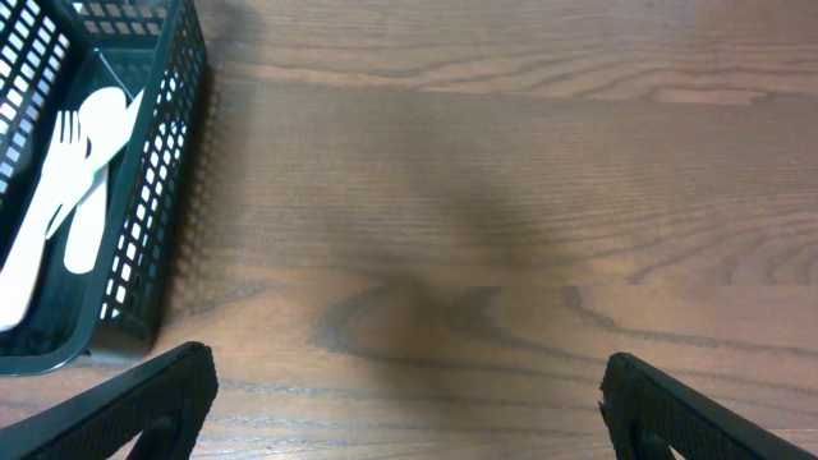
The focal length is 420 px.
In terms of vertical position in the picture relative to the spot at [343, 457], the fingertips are further up.
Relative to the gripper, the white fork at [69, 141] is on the left.
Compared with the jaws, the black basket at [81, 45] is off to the left.
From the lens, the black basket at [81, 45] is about 342 mm away.
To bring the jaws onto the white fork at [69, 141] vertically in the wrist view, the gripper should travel 4 mm up.
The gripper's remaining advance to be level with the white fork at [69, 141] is 230 mm.
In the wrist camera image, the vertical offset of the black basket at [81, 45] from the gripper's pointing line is 68 mm up.
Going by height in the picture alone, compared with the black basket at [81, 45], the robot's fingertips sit lower.
